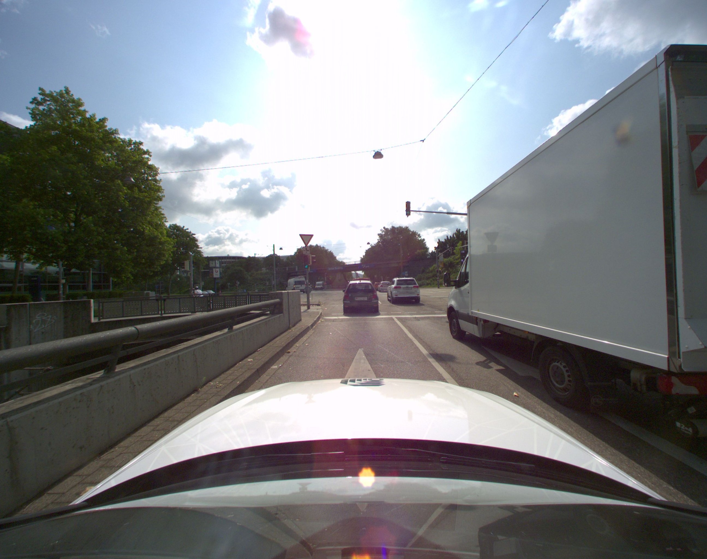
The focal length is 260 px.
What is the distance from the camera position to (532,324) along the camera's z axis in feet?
11.1

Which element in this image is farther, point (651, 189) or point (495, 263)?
point (495, 263)

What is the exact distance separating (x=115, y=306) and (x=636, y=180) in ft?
47.4

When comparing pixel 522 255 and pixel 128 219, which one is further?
pixel 128 219

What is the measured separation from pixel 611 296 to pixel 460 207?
152 inches

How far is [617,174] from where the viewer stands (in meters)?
2.31

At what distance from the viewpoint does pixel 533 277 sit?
3.36 meters

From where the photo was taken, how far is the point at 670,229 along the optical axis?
232cm

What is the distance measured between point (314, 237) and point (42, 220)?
62.8 feet

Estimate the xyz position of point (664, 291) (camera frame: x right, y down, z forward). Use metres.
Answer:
(2.68, 0.12, 2.31)

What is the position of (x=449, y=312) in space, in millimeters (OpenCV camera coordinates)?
(2493, 921, 7210)

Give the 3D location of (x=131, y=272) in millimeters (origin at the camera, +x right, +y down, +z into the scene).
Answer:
(-18661, -427, 21767)

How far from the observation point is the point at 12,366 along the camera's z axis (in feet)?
24.7

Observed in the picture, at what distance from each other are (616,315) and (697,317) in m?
0.63

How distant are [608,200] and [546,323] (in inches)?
57.4

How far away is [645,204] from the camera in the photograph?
2.32 metres

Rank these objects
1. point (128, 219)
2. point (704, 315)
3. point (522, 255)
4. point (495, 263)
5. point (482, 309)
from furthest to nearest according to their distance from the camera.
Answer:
point (128, 219)
point (482, 309)
point (495, 263)
point (522, 255)
point (704, 315)

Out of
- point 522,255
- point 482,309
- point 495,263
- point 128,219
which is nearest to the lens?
point 522,255

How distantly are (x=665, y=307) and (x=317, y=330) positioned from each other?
7.05 metres

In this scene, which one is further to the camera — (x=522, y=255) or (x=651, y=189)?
(x=522, y=255)

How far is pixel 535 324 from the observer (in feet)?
10.9

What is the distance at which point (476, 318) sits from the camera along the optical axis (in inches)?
238

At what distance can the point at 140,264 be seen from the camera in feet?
75.1
